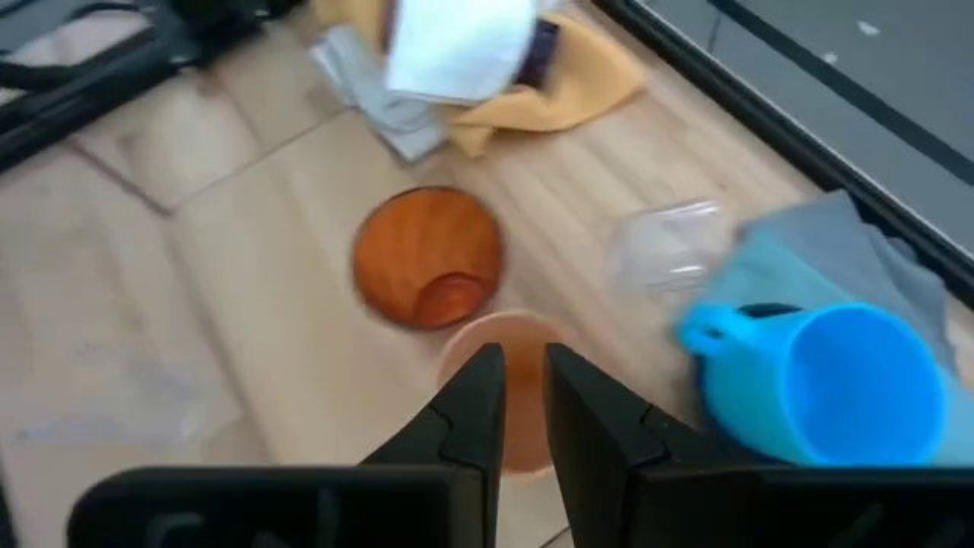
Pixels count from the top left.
If you tore the picture into two strips with a vertical tear separating the orange cup seen at column 515, row 328 from the light-blue mug seen at column 824, row 388, which strip would the light-blue mug seen at column 824, row 388 be on, the right or left strip?
(a) right
(b) left
-> a
To move the view from the orange cup seen at column 515, row 328 over to the light-blue mug seen at column 824, row 388, should the frame pan right or left?
(a) right
(b) left
-> a
